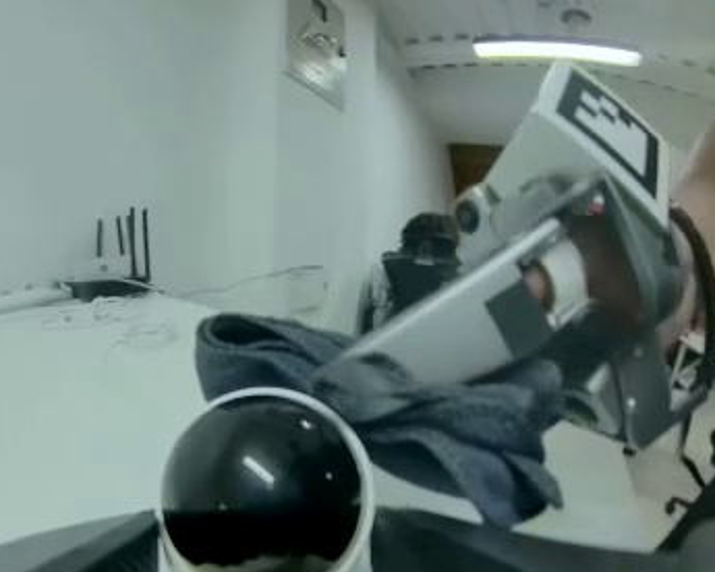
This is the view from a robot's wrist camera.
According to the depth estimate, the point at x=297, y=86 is 1219 millimetres from the camera.
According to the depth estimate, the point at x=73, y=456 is 141 millimetres from the camera.
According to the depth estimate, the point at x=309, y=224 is 1415 millimetres from the camera.
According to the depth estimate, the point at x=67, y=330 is 373 millimetres from the camera.
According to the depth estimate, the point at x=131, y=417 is 209 millimetres from the camera.
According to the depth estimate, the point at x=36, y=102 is 535 millimetres from the camera.
